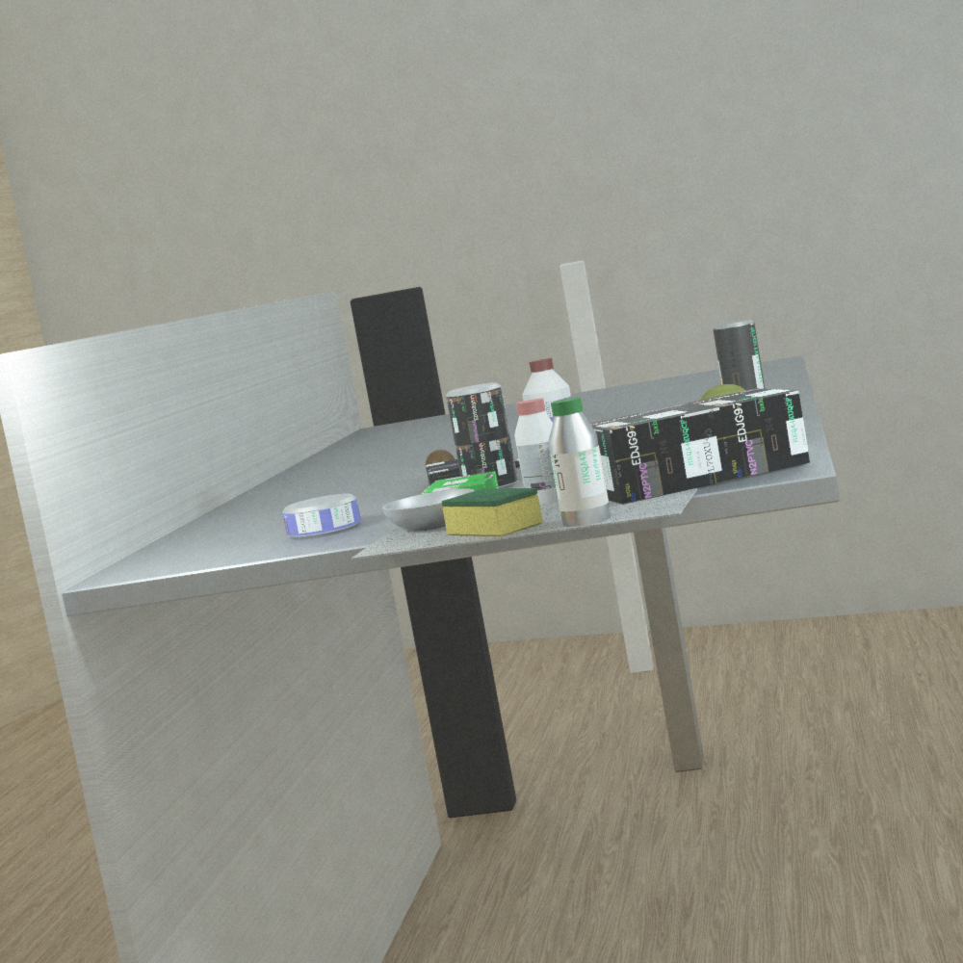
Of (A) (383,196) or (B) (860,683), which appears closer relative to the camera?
(B) (860,683)

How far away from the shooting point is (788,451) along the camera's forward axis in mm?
1743

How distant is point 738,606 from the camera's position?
4.610m

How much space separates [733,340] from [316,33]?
297.8cm

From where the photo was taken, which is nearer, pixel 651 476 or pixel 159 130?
pixel 651 476

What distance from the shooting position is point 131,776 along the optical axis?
191.9 centimetres

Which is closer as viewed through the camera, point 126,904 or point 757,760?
point 126,904

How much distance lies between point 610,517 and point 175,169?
3696 mm

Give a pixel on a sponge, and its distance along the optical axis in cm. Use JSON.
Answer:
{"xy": [492, 511], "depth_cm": 164.1}

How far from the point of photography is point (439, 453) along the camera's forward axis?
216.0 cm

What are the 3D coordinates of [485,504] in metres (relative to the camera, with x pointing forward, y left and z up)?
(1.647, -0.004, -0.022)

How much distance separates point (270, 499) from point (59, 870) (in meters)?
1.592

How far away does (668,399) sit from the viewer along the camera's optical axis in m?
2.677

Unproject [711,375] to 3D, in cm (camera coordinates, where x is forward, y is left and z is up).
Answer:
(295.6, -40.2, 18.6)

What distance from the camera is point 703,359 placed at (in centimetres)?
451.6

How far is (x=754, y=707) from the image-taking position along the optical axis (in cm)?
381.0

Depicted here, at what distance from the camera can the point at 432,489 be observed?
6.085 ft

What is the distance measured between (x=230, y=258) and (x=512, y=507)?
3538 millimetres
